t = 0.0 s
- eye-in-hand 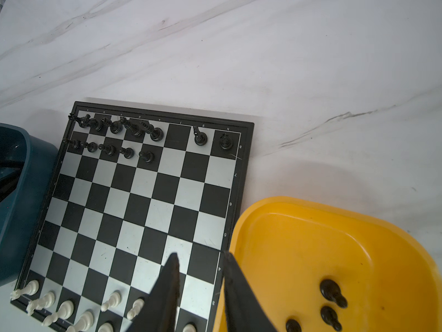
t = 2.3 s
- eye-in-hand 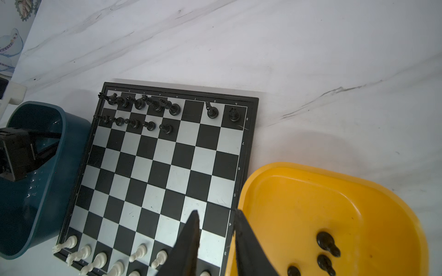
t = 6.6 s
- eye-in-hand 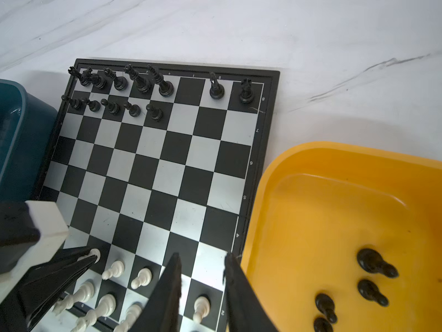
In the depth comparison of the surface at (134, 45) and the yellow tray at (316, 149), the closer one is the yellow tray at (316, 149).
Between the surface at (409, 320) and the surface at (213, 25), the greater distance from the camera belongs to the surface at (213, 25).
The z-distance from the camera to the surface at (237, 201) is 20.5 cm.
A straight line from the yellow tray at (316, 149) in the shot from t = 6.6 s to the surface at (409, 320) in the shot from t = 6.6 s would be 16.3 cm long.
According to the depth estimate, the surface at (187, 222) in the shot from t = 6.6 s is 21.0 cm from the camera.
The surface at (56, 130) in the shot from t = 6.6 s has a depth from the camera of 25.9 cm.
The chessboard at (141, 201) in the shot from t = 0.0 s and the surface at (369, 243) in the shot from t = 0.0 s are 27.6 cm apart.
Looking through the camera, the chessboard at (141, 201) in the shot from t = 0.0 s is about 25.6 cm away.
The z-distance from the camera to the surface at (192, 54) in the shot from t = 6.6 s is 26.4 cm.
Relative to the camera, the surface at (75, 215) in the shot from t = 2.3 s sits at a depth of 28.5 cm.
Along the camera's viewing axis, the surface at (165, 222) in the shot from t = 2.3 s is 24.0 cm out.
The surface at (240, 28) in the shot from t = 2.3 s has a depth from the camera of 29.2 cm.
